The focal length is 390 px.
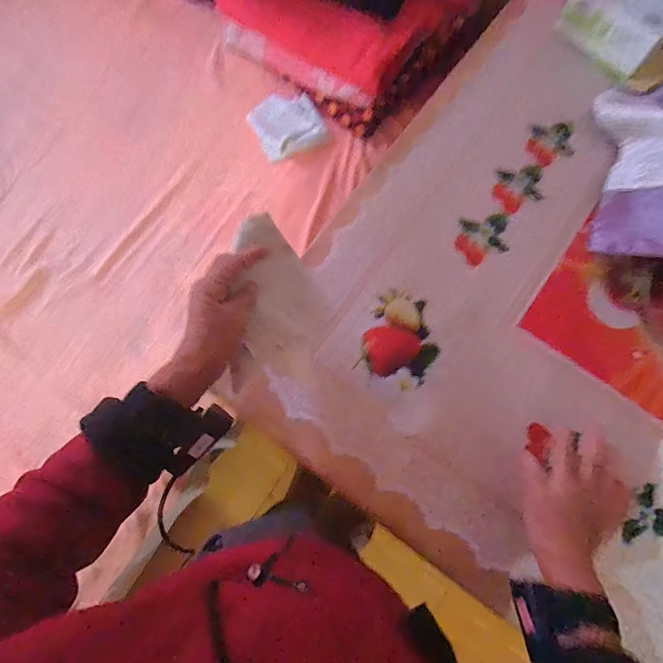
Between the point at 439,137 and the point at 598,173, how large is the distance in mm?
226

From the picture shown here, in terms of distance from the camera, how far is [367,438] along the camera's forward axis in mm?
476

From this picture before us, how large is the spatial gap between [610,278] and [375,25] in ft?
1.94

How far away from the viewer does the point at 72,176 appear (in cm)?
88.3

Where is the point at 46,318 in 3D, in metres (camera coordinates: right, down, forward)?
(-0.588, -0.027, 0.805)

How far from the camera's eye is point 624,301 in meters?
0.51

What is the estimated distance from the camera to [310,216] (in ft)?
2.78

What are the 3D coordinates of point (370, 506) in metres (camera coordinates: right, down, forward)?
(0.044, 0.198, 0.442)

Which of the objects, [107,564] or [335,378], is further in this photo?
[335,378]

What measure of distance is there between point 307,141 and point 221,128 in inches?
8.24

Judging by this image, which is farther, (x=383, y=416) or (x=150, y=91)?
(x=150, y=91)

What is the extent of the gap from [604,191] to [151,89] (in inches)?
38.66

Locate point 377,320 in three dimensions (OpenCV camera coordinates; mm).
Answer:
(60, -15, 504)

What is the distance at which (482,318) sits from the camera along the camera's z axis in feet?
1.68

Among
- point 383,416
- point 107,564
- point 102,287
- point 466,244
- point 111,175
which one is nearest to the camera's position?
point 107,564

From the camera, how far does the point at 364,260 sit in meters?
0.52

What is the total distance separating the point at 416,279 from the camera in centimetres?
51.6

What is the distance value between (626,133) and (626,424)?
395 mm

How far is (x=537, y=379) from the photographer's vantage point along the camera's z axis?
19.28 inches

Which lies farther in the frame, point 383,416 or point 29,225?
point 29,225

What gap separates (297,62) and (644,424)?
2.960 feet

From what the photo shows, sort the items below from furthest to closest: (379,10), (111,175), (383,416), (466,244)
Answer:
(111,175) > (379,10) > (466,244) > (383,416)

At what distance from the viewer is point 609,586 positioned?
43.6 cm
